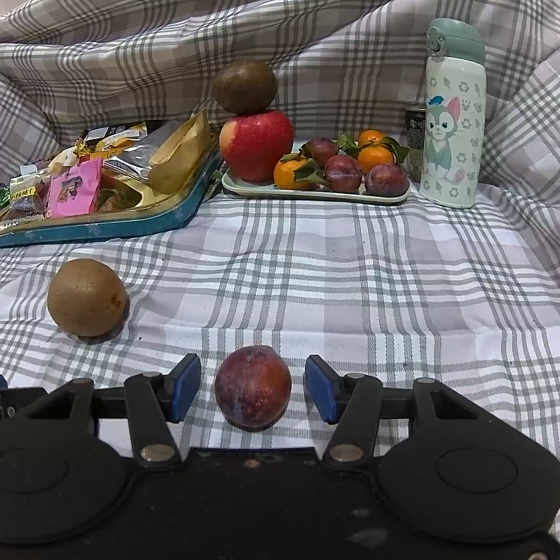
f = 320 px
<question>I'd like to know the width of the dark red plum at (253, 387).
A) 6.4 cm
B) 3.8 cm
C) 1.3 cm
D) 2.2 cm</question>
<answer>B</answer>
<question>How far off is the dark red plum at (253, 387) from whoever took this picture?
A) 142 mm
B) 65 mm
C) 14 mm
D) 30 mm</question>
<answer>A</answer>
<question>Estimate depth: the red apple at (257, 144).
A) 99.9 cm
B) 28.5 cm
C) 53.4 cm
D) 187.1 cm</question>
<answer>B</answer>
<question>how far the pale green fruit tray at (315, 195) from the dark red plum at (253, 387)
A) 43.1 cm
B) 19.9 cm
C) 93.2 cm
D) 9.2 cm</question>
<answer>B</answer>
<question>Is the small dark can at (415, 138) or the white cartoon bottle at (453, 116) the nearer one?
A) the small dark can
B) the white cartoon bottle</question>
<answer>B</answer>
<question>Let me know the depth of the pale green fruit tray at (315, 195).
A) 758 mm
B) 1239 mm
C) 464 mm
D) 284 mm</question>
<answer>D</answer>
